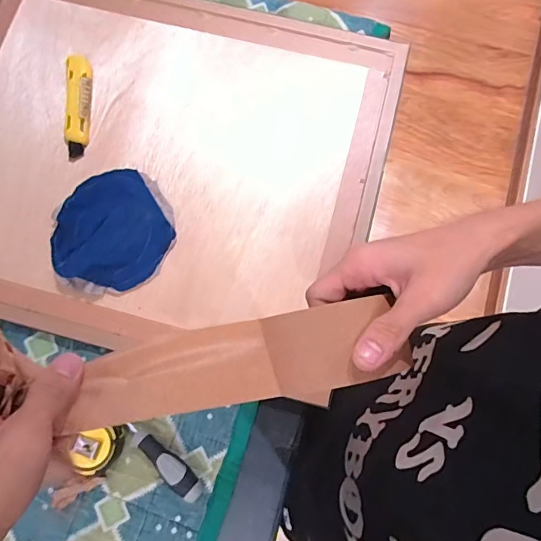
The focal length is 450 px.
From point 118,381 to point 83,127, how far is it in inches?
17.95

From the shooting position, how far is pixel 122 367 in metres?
0.258

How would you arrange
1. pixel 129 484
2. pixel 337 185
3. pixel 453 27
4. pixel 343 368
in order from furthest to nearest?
pixel 453 27
pixel 337 185
pixel 129 484
pixel 343 368

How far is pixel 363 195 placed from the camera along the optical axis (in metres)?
0.587

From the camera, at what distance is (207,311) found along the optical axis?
54.7 cm

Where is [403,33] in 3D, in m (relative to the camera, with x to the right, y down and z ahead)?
(0.455, -0.812, 1.528)

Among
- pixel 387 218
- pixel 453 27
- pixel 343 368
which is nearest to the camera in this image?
pixel 343 368

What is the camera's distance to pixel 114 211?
559 mm

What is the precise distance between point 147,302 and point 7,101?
0.345m

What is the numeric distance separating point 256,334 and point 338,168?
37.5 cm

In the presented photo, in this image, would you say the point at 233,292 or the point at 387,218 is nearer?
the point at 233,292

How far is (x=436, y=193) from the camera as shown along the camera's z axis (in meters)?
1.403

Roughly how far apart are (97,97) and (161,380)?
517 mm

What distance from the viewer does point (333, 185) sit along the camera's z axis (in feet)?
1.927

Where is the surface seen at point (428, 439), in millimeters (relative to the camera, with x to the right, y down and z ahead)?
(116, 124, 328)

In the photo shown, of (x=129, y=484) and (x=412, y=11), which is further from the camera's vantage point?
(x=412, y=11)

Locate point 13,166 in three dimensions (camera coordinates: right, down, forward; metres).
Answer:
(-0.339, -0.137, 0.588)

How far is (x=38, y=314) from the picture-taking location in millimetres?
548

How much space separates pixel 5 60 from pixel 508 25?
164.0 centimetres

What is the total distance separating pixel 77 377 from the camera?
24.3 centimetres

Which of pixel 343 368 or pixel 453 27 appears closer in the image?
pixel 343 368

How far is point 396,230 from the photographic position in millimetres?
1386

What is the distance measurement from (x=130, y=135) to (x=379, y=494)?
51.6cm
